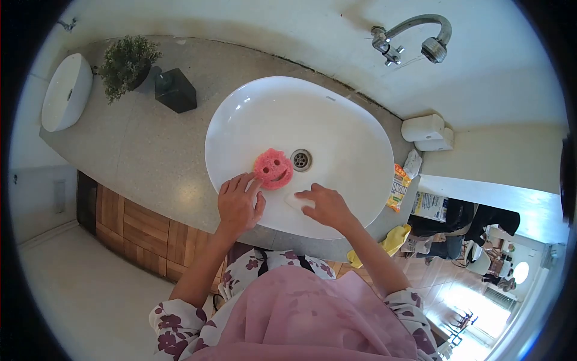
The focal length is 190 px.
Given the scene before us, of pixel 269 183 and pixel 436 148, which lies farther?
pixel 436 148

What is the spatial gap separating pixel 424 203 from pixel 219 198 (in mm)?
1163

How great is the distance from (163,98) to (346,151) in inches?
19.58

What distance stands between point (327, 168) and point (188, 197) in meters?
0.414

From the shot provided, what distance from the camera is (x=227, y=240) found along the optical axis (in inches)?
13.94

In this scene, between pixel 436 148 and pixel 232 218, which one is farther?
pixel 436 148

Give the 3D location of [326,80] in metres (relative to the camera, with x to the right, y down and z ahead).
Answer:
(0.115, -0.327, 0.536)

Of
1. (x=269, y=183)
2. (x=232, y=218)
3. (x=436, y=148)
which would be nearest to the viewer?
(x=232, y=218)

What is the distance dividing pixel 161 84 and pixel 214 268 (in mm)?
421

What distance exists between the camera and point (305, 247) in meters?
0.571

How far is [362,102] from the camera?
1.865 feet

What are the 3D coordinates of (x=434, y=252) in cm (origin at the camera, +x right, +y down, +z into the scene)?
(148.5, 75.5, 139.2)

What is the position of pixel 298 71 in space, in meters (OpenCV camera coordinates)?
(0.022, -0.349, 0.522)

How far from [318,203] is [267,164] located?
0.519 ft

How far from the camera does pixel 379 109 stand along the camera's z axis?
1.922ft

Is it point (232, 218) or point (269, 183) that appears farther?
point (269, 183)

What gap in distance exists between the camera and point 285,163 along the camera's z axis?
1.522 ft

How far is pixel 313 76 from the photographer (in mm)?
526

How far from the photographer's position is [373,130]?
444 mm

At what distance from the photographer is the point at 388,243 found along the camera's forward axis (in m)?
0.612

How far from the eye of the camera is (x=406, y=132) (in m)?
0.591

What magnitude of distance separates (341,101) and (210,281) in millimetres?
513

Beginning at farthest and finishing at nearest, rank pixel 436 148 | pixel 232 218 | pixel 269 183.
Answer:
pixel 436 148, pixel 269 183, pixel 232 218
